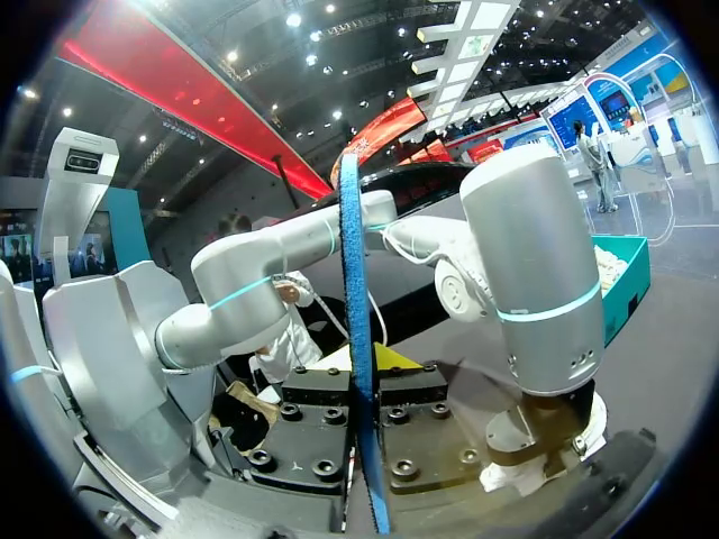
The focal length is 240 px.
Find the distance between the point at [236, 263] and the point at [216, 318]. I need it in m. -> around 0.093m
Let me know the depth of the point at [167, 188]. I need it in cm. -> around 494.8cm
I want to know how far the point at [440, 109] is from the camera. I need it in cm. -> around 628.4cm
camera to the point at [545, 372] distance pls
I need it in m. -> around 0.121m
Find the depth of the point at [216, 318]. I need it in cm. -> around 30.6cm
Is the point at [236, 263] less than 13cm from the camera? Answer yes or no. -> no
